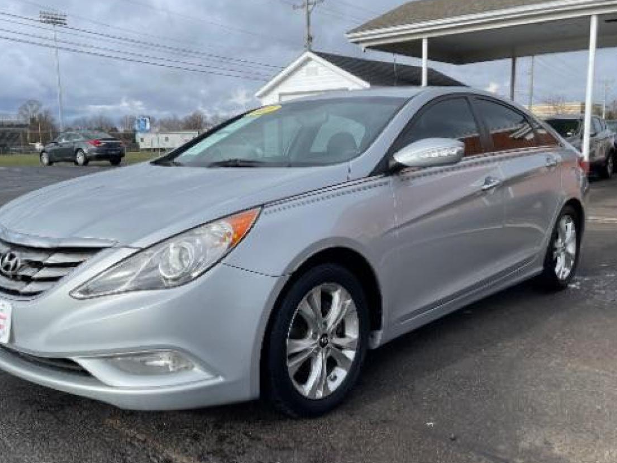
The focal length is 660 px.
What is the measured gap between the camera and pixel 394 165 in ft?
11.2

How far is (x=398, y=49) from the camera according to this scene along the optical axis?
18.7 m

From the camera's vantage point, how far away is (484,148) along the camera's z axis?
14.1 feet

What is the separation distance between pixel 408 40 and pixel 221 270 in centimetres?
1529

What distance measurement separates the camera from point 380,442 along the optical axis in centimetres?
285

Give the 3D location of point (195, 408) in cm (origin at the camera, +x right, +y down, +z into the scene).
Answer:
(-48, 75, 276)

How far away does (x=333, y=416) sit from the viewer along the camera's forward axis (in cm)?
309

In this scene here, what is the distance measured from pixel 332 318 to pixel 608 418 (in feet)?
4.46

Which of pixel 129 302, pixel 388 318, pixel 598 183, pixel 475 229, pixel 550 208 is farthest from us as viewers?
pixel 598 183

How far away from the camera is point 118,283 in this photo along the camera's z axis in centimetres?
253

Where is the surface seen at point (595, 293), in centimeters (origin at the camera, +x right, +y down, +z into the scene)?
(230, 50, 537)

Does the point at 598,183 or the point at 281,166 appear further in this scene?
the point at 598,183

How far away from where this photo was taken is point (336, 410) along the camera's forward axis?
3.15 metres

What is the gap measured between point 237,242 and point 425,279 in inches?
52.9

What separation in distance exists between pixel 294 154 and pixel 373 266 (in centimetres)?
82

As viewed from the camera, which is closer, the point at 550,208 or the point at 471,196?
the point at 471,196

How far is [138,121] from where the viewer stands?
46.9m

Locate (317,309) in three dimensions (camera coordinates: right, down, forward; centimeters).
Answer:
(4, 35, 299)

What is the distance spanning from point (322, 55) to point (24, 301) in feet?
68.5

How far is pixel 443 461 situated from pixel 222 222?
1328mm

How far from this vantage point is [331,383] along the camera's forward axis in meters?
3.12

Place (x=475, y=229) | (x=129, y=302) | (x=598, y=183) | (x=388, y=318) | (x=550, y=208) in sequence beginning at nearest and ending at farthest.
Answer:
1. (x=129, y=302)
2. (x=388, y=318)
3. (x=475, y=229)
4. (x=550, y=208)
5. (x=598, y=183)
